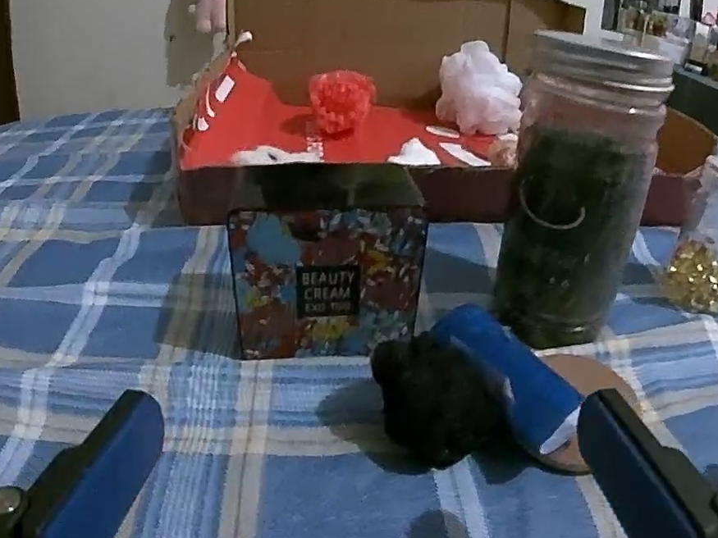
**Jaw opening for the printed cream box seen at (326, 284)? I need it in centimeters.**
6.7

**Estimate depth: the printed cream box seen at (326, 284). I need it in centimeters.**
17.8

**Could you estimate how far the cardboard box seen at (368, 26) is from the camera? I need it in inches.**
18.4

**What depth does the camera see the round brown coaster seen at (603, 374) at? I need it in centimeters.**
17.7

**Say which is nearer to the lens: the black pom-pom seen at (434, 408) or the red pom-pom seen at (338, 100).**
black pom-pom

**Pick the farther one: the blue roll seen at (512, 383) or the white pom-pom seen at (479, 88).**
white pom-pom

